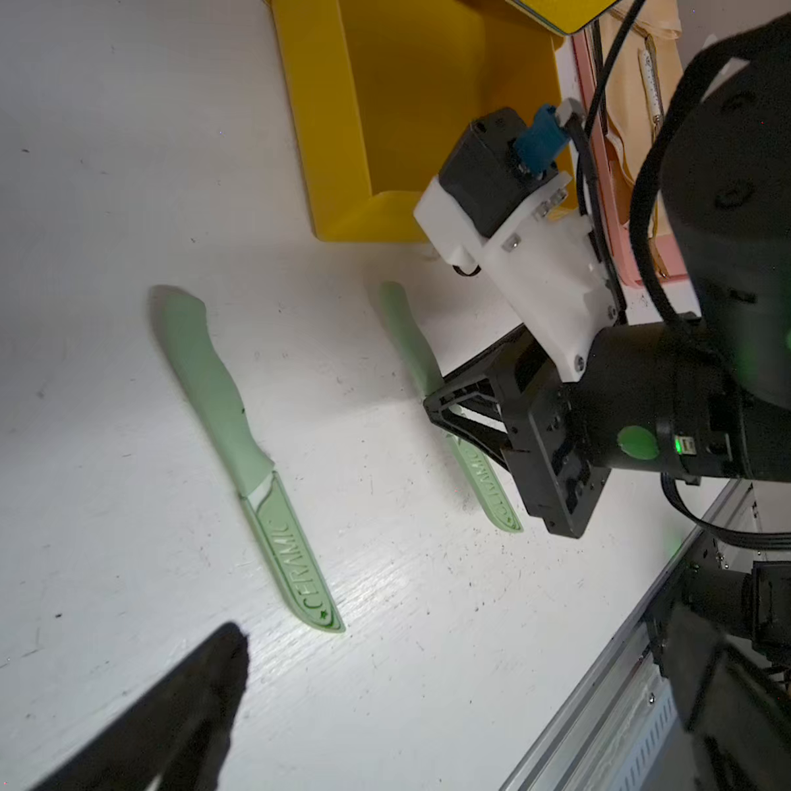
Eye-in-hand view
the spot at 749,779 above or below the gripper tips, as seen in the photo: below
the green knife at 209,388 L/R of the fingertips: left
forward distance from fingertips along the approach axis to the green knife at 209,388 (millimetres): 117
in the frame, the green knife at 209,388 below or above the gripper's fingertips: above
